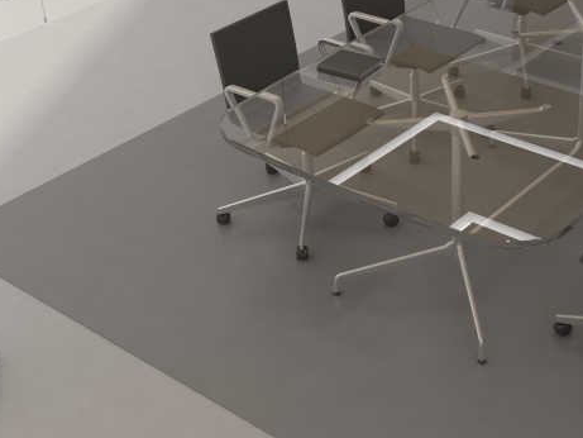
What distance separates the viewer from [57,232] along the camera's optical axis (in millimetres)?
4672

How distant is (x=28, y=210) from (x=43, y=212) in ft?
0.22

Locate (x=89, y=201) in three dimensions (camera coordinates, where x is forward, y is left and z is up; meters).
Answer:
(4.85, 0.85, 0.08)

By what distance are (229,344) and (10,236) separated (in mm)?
1210

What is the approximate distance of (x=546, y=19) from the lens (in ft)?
14.4

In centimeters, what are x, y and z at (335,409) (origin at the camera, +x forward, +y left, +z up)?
(365, -14, -61)

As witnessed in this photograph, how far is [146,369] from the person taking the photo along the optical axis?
391cm

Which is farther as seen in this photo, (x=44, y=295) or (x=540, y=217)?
(x=44, y=295)

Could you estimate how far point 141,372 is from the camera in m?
3.90

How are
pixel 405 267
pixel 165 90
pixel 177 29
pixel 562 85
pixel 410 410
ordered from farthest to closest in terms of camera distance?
pixel 177 29 → pixel 165 90 → pixel 405 267 → pixel 562 85 → pixel 410 410

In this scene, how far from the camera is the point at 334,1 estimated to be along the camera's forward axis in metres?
6.60

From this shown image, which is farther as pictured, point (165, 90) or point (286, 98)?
point (165, 90)

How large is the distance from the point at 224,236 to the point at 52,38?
2389 millimetres

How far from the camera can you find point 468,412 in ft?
11.8

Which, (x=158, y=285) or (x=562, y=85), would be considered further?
(x=158, y=285)

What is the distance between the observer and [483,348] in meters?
3.75

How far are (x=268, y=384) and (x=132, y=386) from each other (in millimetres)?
455

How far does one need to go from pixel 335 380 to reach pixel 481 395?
48cm

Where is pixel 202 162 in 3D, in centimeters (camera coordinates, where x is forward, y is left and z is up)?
(507, 39, 25)

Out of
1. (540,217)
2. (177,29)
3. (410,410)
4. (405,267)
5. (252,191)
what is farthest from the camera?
(177,29)

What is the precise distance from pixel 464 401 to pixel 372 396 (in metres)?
0.30

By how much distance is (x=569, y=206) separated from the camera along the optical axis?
127 inches

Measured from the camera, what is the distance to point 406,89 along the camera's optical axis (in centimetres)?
394
